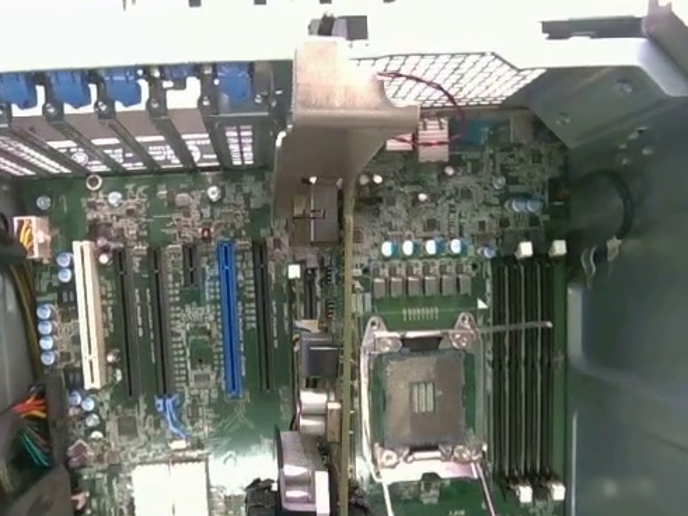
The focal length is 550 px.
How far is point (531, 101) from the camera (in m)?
0.273
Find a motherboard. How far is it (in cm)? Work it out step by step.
Pixel: (182, 302)
Endpoints: (40, 344), (563, 341)
Size in pixels = sqrt((563 - 40)**2 + (344 - 341)**2) = 523 px
Real size ~ 31.6 cm
Distance = focal length * real size / size in pixels = 550 * 31.6 / 523 = 33.2 cm
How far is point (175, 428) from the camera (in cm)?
33.5
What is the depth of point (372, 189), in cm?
32.7
